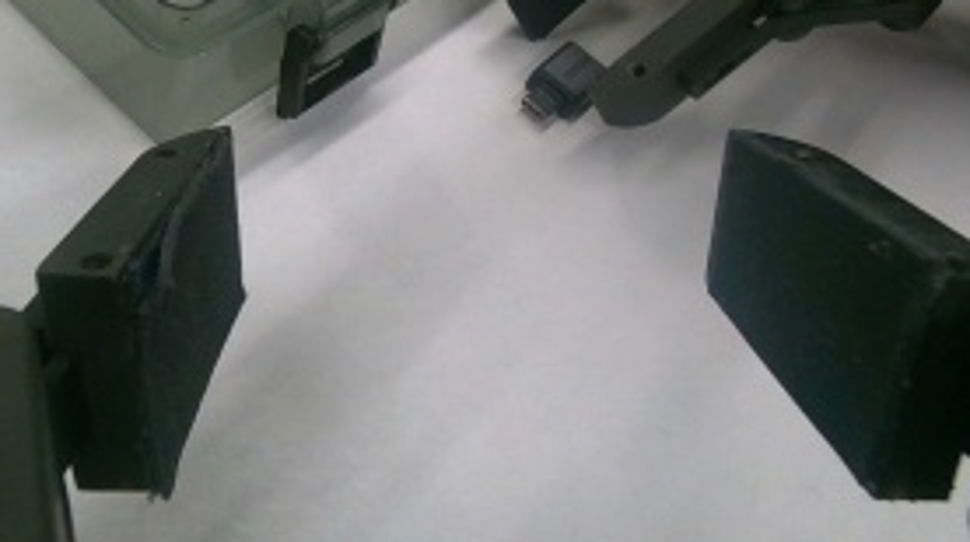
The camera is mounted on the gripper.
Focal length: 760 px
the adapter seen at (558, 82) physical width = 1.7 centimeters
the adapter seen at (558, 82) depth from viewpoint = 18.9 centimeters
